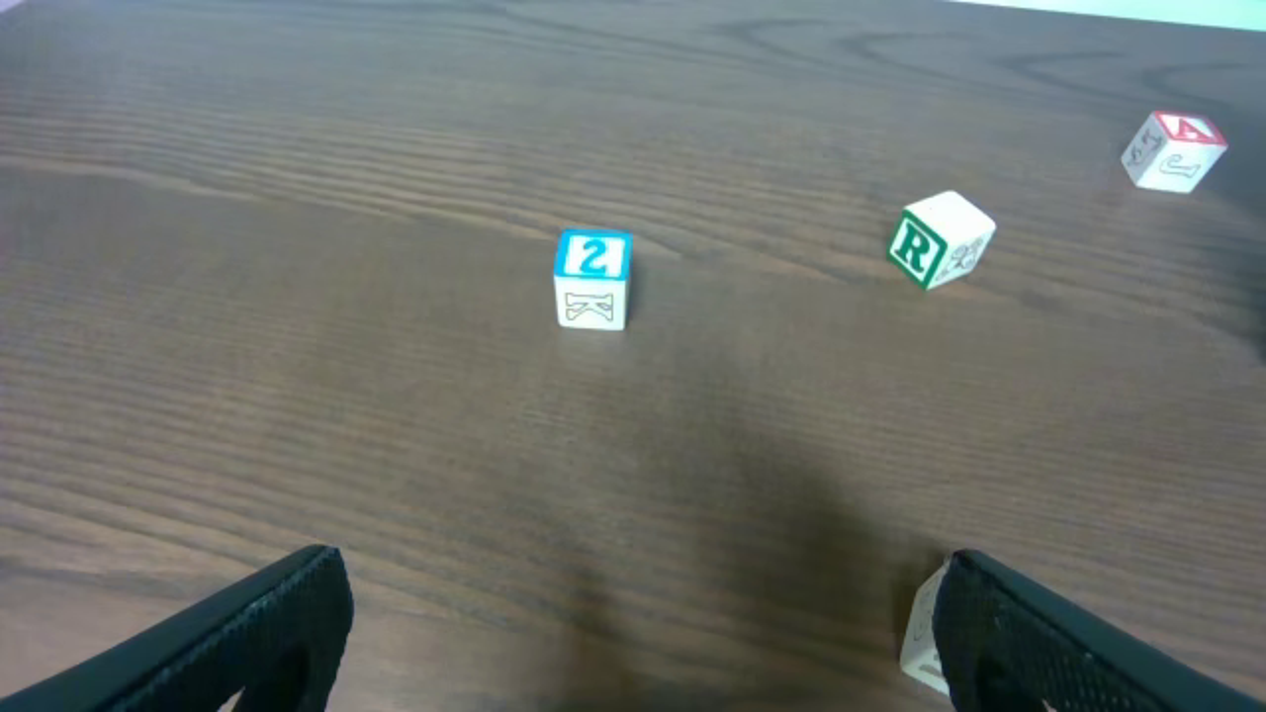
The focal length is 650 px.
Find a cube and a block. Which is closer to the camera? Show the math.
Cube: at (596, 250), depth ≈ 26.4 cm
Block: at (1175, 149), depth ≈ 33.7 cm
Comparison: 26.4 < 33.7
Closer to the camera: cube
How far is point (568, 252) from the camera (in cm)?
26.2
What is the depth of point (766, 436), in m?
0.25
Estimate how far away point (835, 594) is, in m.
0.21
